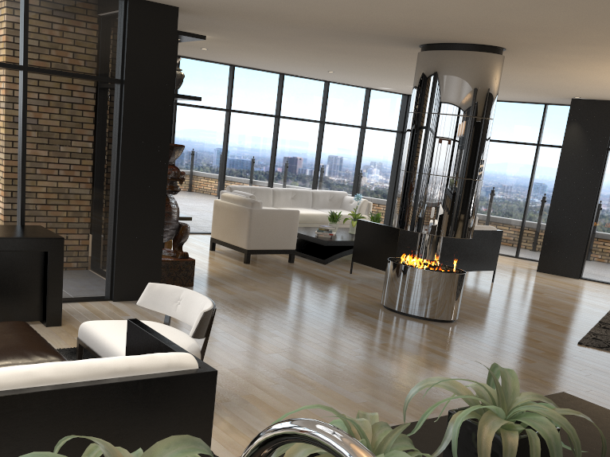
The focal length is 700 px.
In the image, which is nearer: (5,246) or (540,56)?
(5,246)

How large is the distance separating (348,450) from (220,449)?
3449 mm

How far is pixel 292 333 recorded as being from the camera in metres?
6.28

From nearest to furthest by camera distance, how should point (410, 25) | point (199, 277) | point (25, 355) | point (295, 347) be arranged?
point (25, 355) < point (295, 347) < point (410, 25) < point (199, 277)

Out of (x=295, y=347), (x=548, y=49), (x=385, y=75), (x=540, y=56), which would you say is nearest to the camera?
(x=295, y=347)

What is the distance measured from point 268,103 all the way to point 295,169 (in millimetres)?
1279

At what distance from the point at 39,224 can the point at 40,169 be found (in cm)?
49

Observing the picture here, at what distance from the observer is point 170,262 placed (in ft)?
24.5

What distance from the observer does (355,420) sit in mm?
1113

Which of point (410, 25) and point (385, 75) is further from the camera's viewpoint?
point (385, 75)

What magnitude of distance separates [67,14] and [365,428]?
5846 mm

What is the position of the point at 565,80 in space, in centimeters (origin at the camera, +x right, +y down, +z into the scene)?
(320, -180, 917)

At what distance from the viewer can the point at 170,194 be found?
25.0 ft

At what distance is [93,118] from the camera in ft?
20.9

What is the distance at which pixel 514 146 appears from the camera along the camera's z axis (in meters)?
13.2

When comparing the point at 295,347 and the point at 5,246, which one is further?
the point at 295,347

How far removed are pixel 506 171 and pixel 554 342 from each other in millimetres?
6654

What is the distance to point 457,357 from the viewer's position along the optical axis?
20.1ft

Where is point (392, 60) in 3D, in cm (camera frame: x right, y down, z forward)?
(106, -203, 902)

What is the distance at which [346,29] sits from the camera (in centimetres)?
696

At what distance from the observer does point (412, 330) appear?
6915 millimetres

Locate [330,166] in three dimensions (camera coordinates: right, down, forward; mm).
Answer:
(454, -1119, 13250)

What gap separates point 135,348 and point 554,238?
31.4 ft
